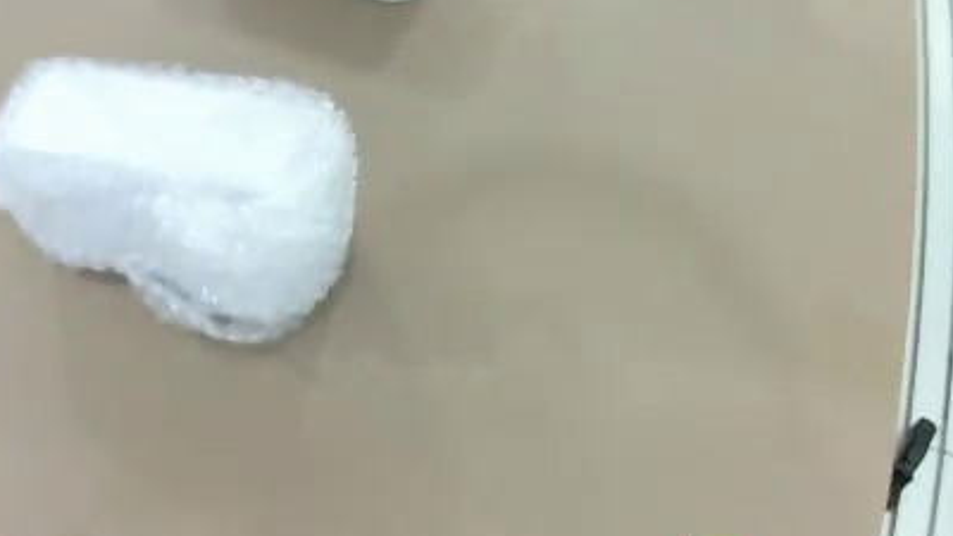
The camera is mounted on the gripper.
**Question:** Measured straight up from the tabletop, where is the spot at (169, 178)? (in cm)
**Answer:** 8.1 cm

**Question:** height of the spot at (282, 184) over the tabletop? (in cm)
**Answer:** 8.3 cm

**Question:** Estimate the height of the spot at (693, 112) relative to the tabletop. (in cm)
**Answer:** 0.0 cm

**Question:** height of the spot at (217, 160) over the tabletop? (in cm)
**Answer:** 8.2 cm

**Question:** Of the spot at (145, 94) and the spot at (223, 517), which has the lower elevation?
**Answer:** the spot at (223, 517)

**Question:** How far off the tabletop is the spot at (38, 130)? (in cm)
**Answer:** 8.3 cm

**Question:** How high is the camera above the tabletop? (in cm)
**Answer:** 35.3 cm

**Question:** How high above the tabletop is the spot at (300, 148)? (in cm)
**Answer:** 8.2 cm

